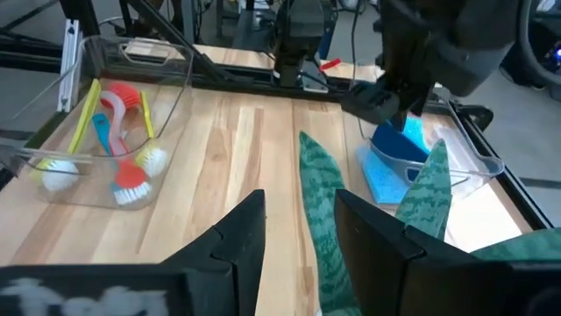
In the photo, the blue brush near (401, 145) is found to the right of the gripper.
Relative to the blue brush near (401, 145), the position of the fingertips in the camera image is lower.
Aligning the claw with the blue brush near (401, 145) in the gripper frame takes 18.2 cm to the right and 8.7 cm down.
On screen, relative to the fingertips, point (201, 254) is lower.
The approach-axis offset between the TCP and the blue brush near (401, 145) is 33.2 cm.
